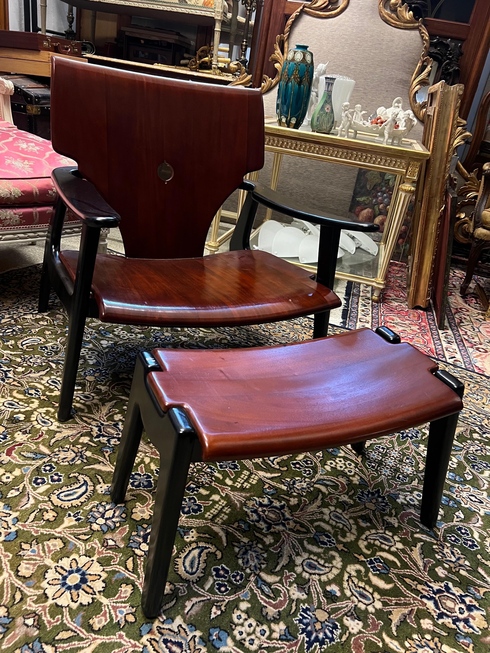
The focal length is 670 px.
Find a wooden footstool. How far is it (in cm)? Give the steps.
Position in the image: (277, 416)
Opposite edges: (118, 452), (453, 377)
Size in the image = √((453 − 118)² + (452 − 377)²) = 343 px
Physical size ≈ 66.3 cm
Distance = focal length × physical size / size in the image = 670 × 66.3 / 343 = 129.5 cm
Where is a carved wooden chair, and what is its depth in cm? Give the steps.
Position in the image: (166, 211)
Opposite edges: (54, 57), (315, 336)
Size in the image = √((315 − 54)² + (336 − 57)²) = 382 px
Physical size ≈ 96.4 cm
Distance = focal length × physical size / size in the image = 670 × 96.4 / 382 = 169.1 cm
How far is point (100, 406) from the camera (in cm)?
164.7
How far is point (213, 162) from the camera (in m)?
1.797
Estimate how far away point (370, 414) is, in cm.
126.9
